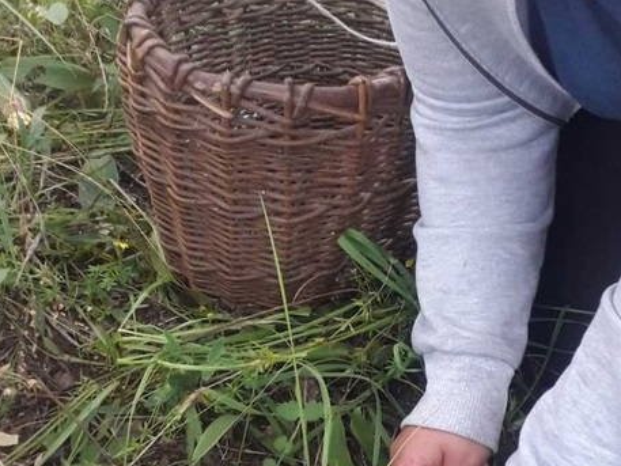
Question: Work out how far the basket rim near (246, 84) is from the wicker basket near (267, 122).
Answer: roughly 0.04 metres

Question: At what distance from the camera does the wicker basket appear?
Answer: roughly 1.52 metres

Question: The basket rim is how far from the camera?
Answer: roughly 1.51 metres

